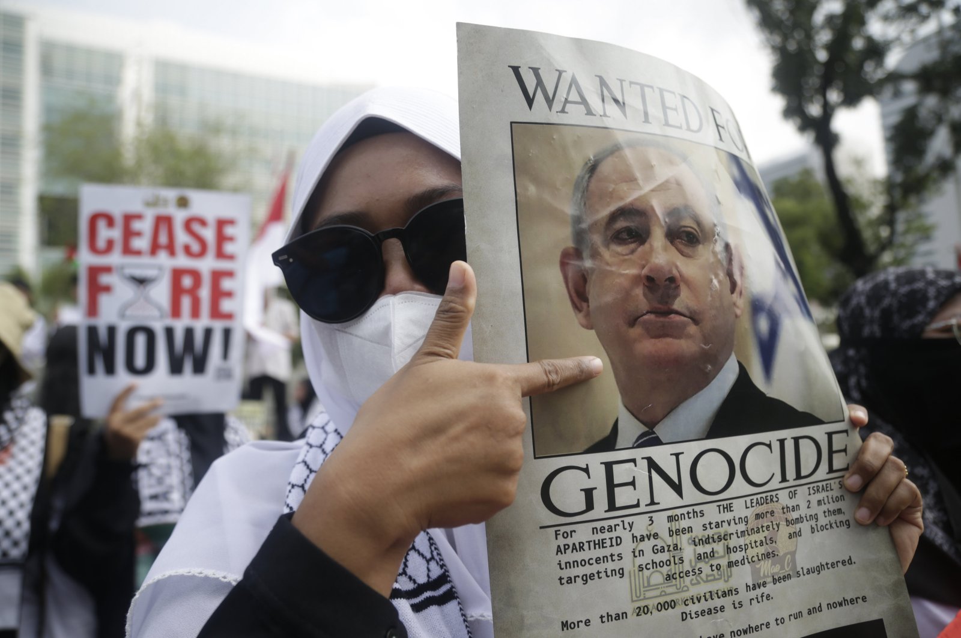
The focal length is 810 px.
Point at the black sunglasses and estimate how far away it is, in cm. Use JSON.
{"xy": [358, 261], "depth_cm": 54.3}
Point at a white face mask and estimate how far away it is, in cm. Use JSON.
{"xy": [376, 344], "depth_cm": 52.8}
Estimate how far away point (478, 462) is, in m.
0.404
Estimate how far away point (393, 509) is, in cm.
40.2
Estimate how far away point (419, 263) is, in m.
0.529
